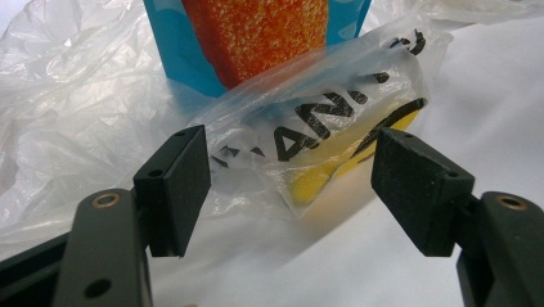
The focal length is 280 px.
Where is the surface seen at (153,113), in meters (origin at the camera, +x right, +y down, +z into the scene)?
(-0.079, -0.026, 0.185)

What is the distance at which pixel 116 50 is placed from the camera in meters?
0.229

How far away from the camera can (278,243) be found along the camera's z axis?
0.148 meters

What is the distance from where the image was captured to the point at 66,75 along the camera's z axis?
21.2 cm

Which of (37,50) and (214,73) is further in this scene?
(37,50)

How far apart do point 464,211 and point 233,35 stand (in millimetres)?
133

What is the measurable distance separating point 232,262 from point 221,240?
13 mm

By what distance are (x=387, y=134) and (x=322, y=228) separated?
77mm

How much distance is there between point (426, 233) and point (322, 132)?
71 millimetres

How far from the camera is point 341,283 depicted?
0.140 metres

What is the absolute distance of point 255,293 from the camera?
13.3cm

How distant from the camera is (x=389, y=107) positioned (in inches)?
5.61

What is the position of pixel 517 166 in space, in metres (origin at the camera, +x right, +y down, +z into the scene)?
(0.178, 0.009, 0.201)

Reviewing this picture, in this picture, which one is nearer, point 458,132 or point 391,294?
point 391,294

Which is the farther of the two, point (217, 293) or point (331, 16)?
point (331, 16)

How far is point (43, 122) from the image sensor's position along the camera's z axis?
0.182 meters

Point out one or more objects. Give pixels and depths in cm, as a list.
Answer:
- bag [309, 136]: 13.8 cm

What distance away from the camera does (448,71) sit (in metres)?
0.265
